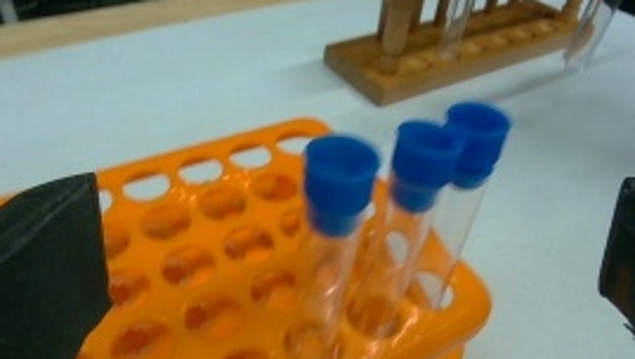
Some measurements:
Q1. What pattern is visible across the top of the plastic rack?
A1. It has rows of round holes.

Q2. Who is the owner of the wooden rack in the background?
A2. The photo does not show who owns the wooden rack.

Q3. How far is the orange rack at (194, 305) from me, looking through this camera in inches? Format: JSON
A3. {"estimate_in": 6.4}

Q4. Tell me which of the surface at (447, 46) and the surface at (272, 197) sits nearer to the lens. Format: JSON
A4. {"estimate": "surface at (272, 197)"}

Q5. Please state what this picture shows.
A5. The picture shows capped, transparent tubes standing in an orange plastic rack on a pale surface, with a wooden rack behind them and dark gripper parts at the edges.

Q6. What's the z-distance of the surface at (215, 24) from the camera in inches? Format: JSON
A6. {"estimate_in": 16.5}

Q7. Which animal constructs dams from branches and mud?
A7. The beaver.

